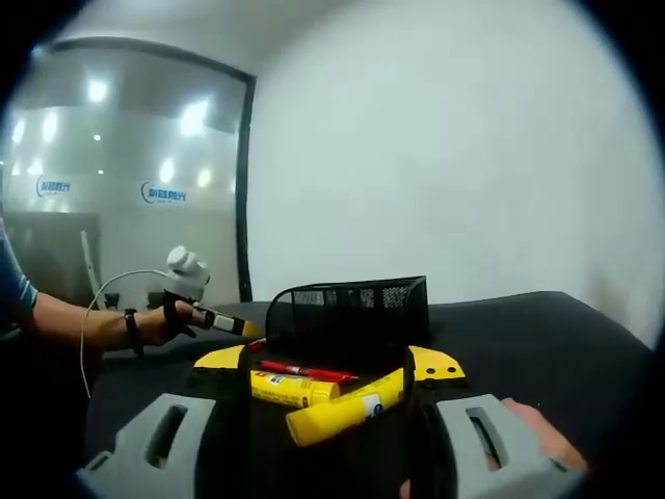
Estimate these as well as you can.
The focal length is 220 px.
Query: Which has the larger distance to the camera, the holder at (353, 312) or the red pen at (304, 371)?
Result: the holder
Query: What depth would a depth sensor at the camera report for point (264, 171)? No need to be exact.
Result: 102 centimetres
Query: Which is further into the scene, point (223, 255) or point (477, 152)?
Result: point (223, 255)
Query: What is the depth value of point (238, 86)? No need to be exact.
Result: 113 centimetres
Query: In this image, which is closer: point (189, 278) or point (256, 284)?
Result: point (189, 278)
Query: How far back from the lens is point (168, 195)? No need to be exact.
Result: 80 centimetres
